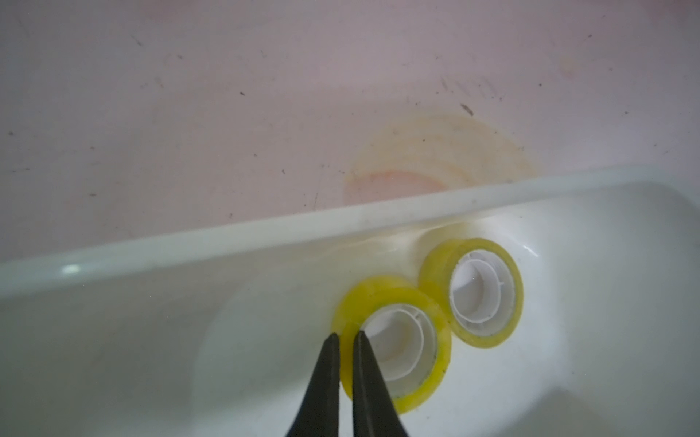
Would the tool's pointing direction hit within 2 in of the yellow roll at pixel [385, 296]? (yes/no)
yes

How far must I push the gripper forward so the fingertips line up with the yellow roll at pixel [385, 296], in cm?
That'd be 1.4 cm.

